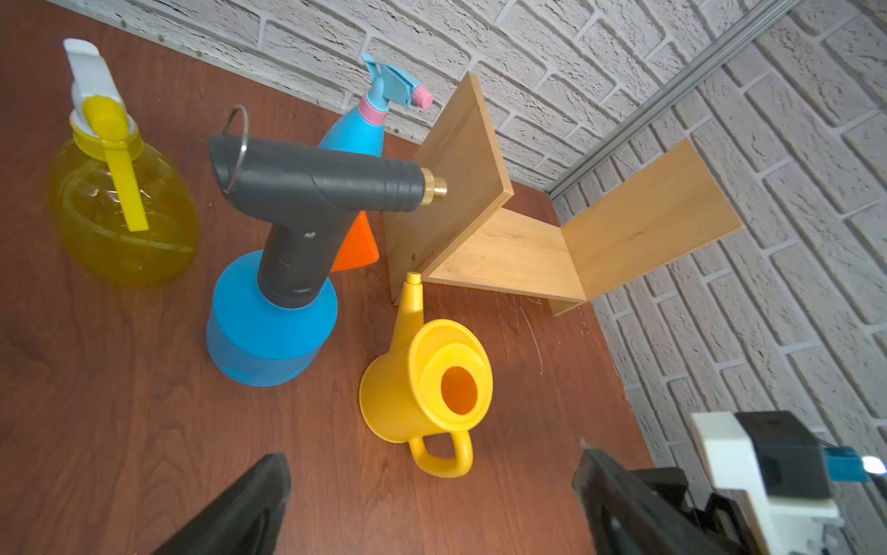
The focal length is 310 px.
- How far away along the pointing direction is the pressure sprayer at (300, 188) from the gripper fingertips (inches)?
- 3.0 inches
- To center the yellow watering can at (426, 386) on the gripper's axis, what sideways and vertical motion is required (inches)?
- left 0.3 inches, then down 4.2 inches
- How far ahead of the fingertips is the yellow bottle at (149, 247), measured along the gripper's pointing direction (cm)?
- 17.4 centimeters
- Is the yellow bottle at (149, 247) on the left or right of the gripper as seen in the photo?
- left
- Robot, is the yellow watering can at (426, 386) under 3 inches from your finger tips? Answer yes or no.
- no
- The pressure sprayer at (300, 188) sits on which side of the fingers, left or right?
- left
